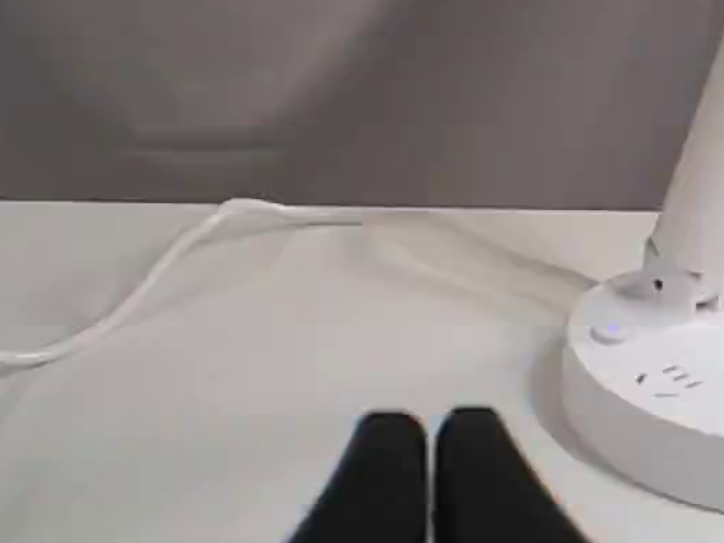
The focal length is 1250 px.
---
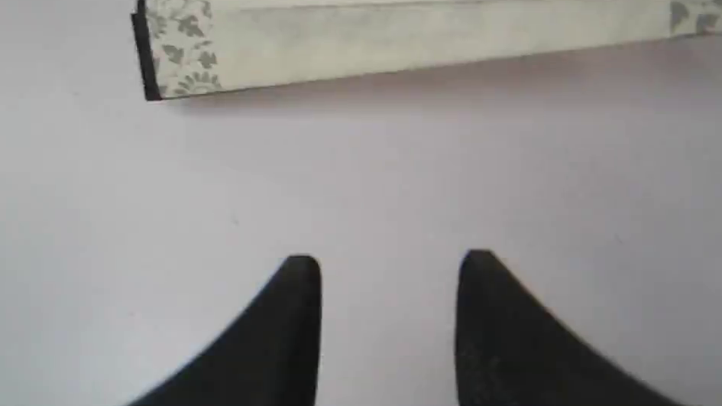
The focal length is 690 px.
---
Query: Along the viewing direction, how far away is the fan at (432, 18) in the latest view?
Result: About 204 mm from the camera.
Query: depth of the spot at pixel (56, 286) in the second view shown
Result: Roughly 256 mm.
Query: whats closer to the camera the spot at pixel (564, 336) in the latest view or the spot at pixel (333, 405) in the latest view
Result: The spot at pixel (564, 336) in the latest view is nearer the lens.
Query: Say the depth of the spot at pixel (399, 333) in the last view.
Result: Somewhere near 255 mm.
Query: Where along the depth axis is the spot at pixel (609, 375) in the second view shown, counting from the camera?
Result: I'd estimate 80 mm.
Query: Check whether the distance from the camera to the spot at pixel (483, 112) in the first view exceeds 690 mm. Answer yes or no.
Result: yes
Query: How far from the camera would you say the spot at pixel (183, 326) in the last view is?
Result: I'd say 253 mm.
